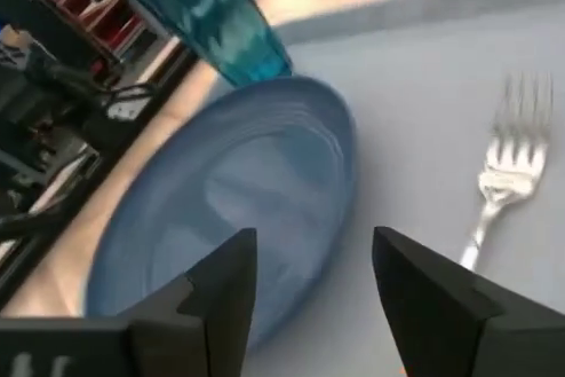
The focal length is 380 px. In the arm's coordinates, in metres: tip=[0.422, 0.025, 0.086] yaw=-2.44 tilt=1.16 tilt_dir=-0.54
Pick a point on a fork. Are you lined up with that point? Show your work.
Fork: pixel (504, 175)
Where the gripper would land if it went straight down: (424, 324)
Gap right in the picture ≈ 0.054 m
Gap up in the picture ≈ 0.061 m
Picture right, in the arm's axes = (cos(yaw), sin(yaw)) = (cos(-2.44), sin(-2.44)) = (-0.764, -0.645)
Picture up, in the arm's axes = (-sin(yaw), cos(yaw)) = (0.645, -0.764)
Move = gap right × picture right + gap up × picture up = 0.054 × (-0.764, -0.645) + 0.061 × (0.645, -0.764) = (-0.002, -0.081) m
New position = tip + move = (0.422, 0.025) + (-0.002, -0.081) = (0.420, -0.056) m
Length of the move = √((-0.002)² + (-0.081)²) = 0.081 m
Lined up (within 0.02 m)? 0.081 ≥ 0.02, so no
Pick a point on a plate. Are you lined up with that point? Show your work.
Plate: pixel (236, 204)
Where the gripper would land if it went straight down: (424, 324)
Gap right in the picture ≈ -0.123 m
Gap up in the picture ≈ 0.117 m
Picture right, in the arm's axes = (cos(yaw), sin(yaw)) = (cos(-2.44), sin(-2.44)) = (-0.764, -0.645)
Picture up, in the arm's axes = (-sin(yaw), cos(yaw)) = (0.645, -0.764)
Move = gap right × picture right + gap up × picture up = -0.123 × (-0.764, -0.645) + 0.117 × (0.645, -0.764) = (0.169, -0.010) m
New position = tip + move = (0.422, 0.025) + (0.169, -0.010) = (0.591, 0.015) m
Length of the move = √(0.169² + (-0.010)²) = 0.169 m
Lined up (within 0.02 m)? 0.169 ≥ 0.02, so no
